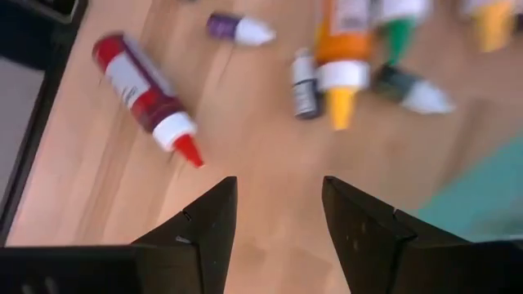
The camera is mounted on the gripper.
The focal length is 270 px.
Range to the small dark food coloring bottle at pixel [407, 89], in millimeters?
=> In camera coordinates, the small dark food coloring bottle at pixel [407, 89] has a depth of 163 mm.
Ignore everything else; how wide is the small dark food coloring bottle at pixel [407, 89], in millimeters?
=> The real width of the small dark food coloring bottle at pixel [407, 89] is roughly 20 mm.
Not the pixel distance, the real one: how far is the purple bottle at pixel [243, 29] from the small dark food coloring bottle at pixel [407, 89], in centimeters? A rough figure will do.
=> The distance of the purple bottle at pixel [243, 29] from the small dark food coloring bottle at pixel [407, 89] is about 12 cm.
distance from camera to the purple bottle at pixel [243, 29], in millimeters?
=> The camera sees the purple bottle at pixel [243, 29] at a depth of 189 mm.
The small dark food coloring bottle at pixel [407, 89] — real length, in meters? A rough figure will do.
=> The estimated length of the small dark food coloring bottle at pixel [407, 89] is 0.05 m.
